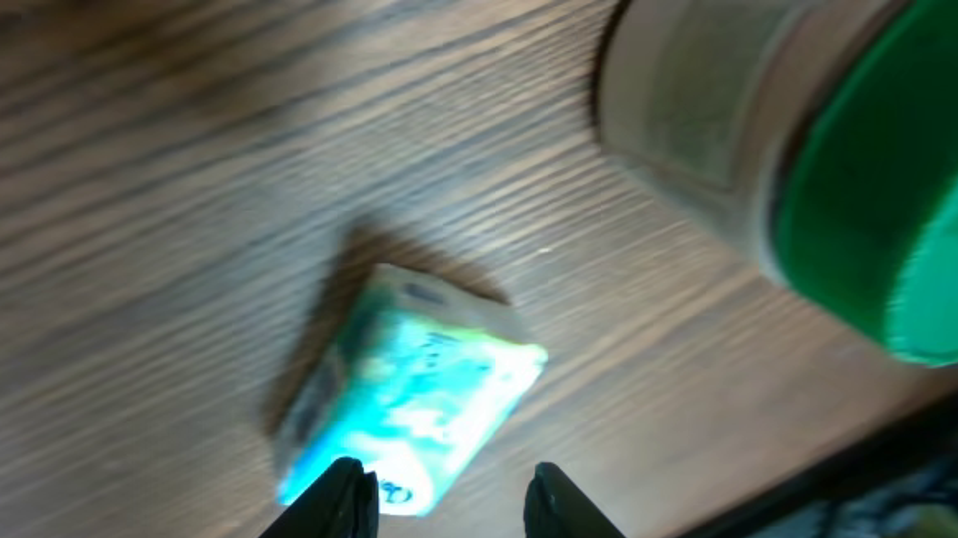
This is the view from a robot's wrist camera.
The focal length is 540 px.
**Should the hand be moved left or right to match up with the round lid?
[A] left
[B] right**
B

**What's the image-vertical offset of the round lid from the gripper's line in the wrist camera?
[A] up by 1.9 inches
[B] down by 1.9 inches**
A

